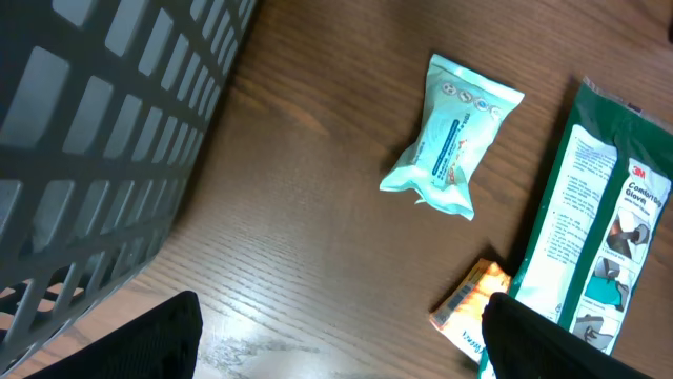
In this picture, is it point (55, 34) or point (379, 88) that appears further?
point (379, 88)

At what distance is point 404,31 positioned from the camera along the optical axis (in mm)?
309

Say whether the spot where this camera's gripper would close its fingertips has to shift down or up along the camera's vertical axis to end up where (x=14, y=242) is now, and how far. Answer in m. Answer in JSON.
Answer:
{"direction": "up", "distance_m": 0.018}

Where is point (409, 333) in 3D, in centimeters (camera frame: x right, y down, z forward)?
(6.4, 12.9, 30.8)

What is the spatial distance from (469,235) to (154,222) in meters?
0.257

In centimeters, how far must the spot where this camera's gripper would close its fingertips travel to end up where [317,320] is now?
22.4

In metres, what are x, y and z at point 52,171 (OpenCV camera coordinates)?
(-0.088, -0.006, 0.103)

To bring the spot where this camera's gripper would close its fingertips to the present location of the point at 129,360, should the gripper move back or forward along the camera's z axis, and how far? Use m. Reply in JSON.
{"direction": "back", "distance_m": 0.027}

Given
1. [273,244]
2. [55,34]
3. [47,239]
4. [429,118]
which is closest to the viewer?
[55,34]

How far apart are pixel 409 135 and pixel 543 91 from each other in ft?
0.443

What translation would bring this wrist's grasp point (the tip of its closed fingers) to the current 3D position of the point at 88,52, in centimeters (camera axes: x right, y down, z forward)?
(-7.4, -7.5, 0.6)

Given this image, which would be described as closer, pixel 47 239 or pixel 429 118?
pixel 47 239

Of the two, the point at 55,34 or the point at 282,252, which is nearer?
the point at 55,34

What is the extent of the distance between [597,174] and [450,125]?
14.0cm

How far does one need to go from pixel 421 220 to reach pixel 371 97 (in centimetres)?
11.9

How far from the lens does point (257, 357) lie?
0.300 meters

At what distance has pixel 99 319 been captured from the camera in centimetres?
29.1

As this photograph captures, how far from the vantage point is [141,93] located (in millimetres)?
139

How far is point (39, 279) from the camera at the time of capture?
116mm

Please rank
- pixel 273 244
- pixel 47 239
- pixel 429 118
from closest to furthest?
pixel 47 239 → pixel 429 118 → pixel 273 244

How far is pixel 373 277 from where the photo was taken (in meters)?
0.306

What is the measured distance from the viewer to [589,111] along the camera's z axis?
11.68 inches

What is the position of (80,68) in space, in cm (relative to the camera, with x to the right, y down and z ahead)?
(-7.7, -3.6, 10.0)

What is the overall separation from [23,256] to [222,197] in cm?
19.4

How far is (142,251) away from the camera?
224 mm

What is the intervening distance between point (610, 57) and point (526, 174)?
5.52 inches

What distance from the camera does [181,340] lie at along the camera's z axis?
0.089m
